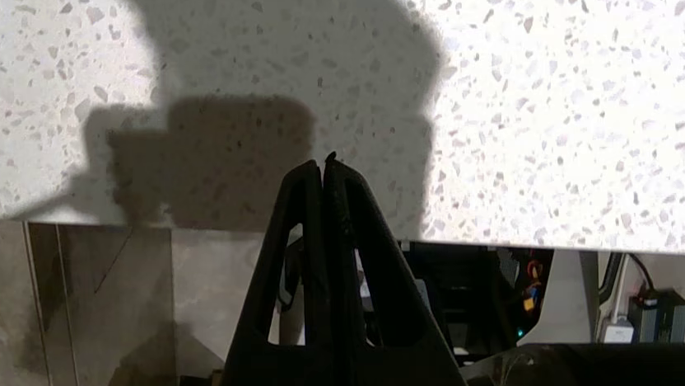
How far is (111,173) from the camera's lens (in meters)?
0.183

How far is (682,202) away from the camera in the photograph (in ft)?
0.683

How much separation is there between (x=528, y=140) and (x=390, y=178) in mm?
48

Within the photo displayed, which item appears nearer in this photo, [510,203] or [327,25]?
[327,25]

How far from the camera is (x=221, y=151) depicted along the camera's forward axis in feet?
0.605

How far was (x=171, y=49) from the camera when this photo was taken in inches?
6.67

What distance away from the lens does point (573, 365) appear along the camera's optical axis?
41.4 cm

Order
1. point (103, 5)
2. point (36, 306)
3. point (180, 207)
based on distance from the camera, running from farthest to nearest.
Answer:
1. point (36, 306)
2. point (180, 207)
3. point (103, 5)

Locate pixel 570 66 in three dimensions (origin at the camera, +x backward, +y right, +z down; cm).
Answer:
(-18.6, 7.3, -4.1)

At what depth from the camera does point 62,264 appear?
1.826 feet

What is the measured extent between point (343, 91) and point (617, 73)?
9.0 cm

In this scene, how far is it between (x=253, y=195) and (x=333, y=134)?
0.036m

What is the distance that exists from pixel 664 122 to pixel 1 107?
0.225 meters

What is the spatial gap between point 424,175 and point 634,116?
7.2 cm

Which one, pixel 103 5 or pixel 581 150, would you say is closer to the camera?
pixel 103 5

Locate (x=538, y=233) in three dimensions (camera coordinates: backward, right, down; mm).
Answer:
(-208, 71, 15)

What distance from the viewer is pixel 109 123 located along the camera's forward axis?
17.6 cm

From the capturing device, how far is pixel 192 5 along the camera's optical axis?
0.165 meters

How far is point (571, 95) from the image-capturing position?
0.621 feet

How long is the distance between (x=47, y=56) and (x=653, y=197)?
8.48 inches

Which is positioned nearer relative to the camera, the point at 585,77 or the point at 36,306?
the point at 585,77

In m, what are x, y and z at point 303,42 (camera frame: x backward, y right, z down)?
(-0.173, -0.013, -0.048)

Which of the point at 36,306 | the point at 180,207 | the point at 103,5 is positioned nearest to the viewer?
the point at 103,5
